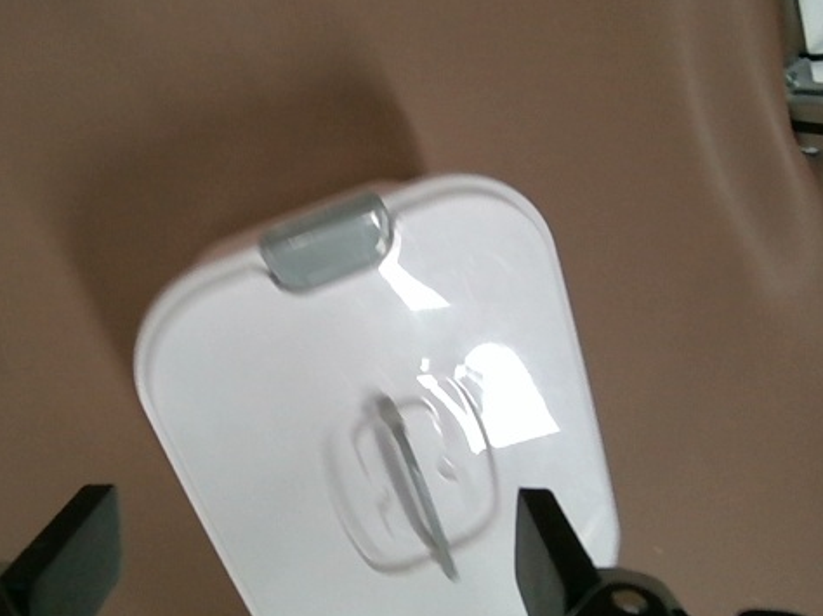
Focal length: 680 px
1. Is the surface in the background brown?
Yes, it is brown.
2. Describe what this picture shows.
A white, rounded-corner lid or container with a grey clip on one edge sits on a brown surface, with dark gripper fingers visible at the bottom of the view.
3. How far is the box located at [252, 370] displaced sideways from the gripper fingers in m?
left by 0.05 meters
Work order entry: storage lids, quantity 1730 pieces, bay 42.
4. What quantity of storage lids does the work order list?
1730 pieces
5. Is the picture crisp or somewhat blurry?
Somewhat blurry
